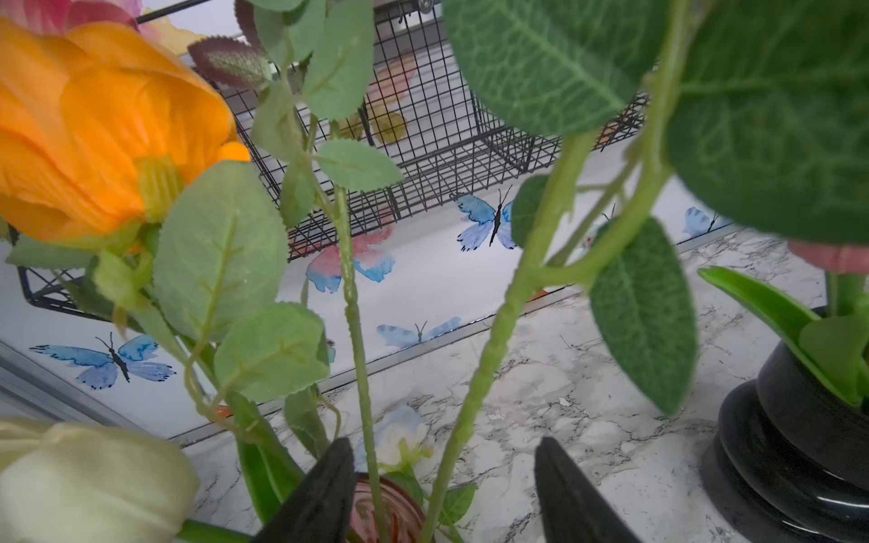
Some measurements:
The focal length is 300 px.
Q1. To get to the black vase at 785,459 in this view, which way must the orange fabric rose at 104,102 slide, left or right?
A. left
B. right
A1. B

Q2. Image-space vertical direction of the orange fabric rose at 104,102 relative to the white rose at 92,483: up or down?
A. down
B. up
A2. B

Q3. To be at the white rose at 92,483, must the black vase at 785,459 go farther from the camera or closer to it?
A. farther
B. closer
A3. B

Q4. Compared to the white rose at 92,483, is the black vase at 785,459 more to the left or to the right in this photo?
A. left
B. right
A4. B

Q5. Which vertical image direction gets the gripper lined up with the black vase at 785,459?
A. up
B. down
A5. B

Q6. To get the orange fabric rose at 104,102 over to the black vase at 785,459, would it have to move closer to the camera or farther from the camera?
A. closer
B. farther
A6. B

